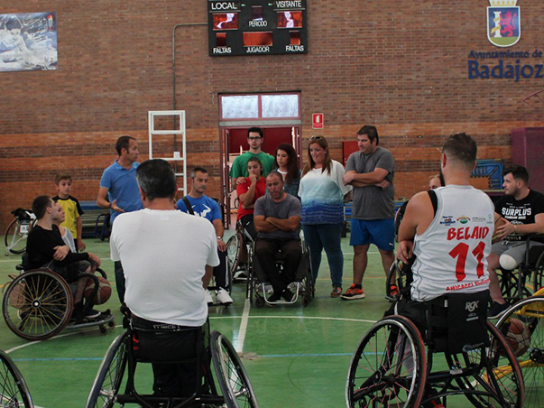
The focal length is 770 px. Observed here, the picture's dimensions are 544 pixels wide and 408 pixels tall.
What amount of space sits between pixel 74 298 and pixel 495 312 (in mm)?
3465

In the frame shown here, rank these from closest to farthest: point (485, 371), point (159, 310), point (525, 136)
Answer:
point (159, 310) → point (485, 371) → point (525, 136)

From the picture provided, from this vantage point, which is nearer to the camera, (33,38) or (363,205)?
(363,205)

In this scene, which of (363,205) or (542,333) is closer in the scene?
(542,333)

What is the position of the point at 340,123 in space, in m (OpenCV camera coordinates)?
(1.35, -1.61, 15.35)

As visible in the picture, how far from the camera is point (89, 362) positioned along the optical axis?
543 centimetres

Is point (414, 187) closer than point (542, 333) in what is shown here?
No

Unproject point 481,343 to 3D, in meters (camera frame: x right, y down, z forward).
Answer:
(0.98, 0.65, 3.66)

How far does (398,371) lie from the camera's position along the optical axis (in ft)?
12.2

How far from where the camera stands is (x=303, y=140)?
50.0ft

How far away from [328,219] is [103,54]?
9.19 meters

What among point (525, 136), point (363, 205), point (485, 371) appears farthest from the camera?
point (525, 136)

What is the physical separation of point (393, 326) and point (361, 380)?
3.72ft

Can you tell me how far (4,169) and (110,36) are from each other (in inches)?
136

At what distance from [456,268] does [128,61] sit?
1257cm

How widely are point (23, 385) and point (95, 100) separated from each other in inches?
490

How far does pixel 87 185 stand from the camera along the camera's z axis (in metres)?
15.5

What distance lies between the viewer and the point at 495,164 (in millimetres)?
15045

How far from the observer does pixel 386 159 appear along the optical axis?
24.2 ft

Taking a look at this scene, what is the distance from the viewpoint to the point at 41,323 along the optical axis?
636cm

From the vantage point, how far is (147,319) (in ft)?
11.3

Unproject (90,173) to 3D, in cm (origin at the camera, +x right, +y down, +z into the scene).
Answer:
(-367, -61, 1542)

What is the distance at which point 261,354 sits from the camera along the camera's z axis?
5.57 meters
